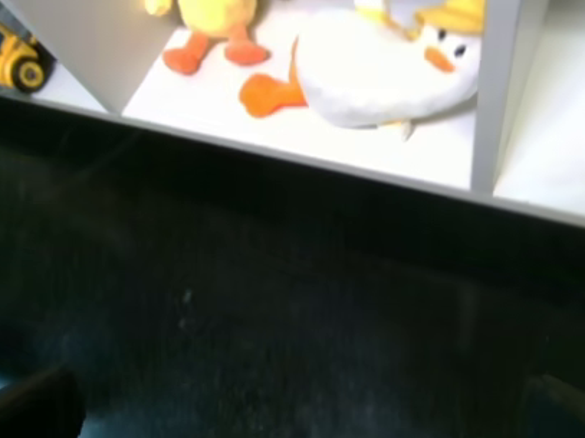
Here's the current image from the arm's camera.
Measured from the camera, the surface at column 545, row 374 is 0.311 metres away.
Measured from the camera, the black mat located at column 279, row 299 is 0.391 metres away.
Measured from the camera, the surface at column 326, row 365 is 0.355 metres away.
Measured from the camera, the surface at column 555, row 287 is 0.333 metres away.
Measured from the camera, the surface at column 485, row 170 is 0.269 metres away.
